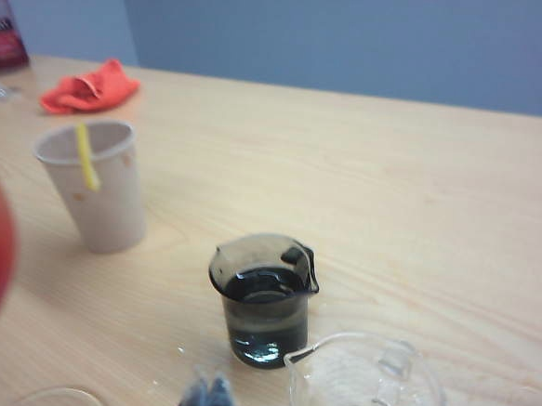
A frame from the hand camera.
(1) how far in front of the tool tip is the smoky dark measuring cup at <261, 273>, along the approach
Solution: 0.143 m
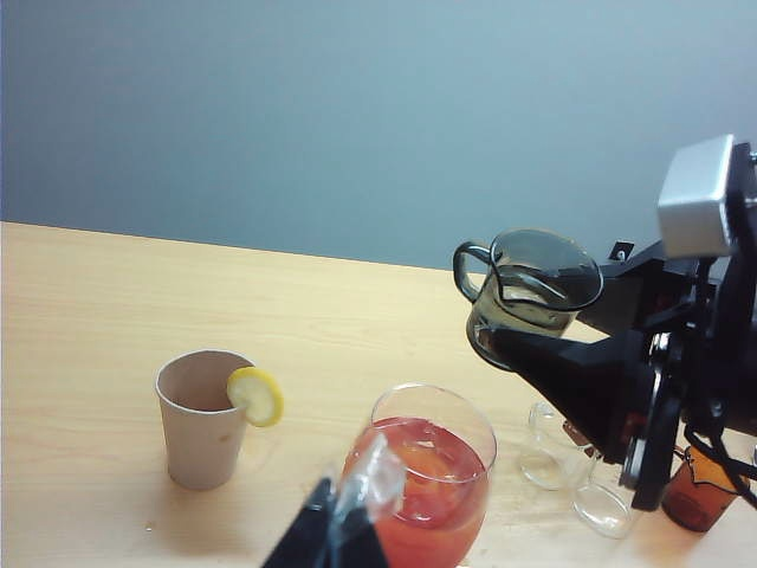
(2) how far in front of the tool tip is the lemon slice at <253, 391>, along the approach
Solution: 0.241 m
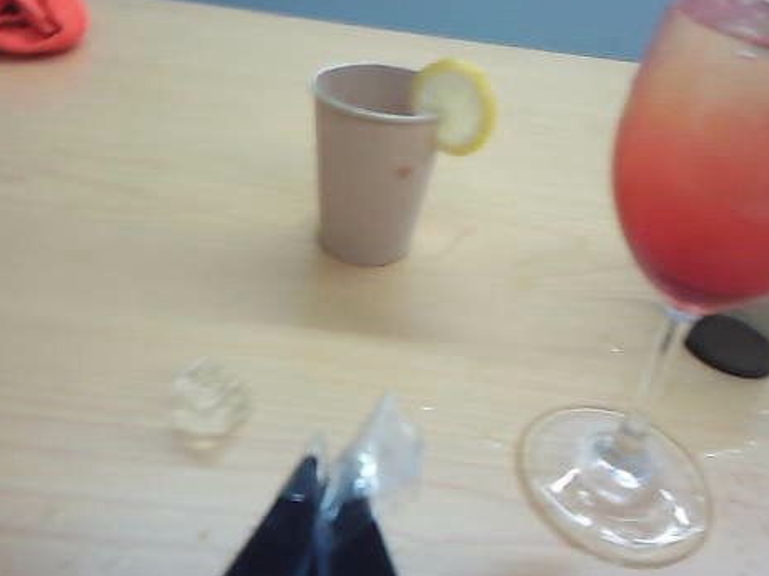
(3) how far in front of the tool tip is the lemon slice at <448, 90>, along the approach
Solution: 0.276 m
